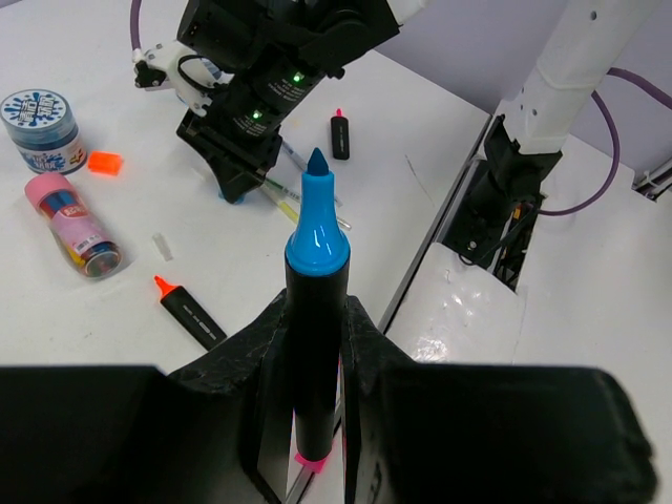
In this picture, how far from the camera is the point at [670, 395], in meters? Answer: Roughly 0.518 m
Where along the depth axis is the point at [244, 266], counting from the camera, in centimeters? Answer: Roughly 47.0 cm
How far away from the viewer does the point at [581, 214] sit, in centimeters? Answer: Roughly 65.7 cm
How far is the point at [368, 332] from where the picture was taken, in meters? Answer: Roughly 0.102 m
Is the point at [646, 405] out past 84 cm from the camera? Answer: No
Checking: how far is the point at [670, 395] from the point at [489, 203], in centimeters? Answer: Roughly 33.1 cm
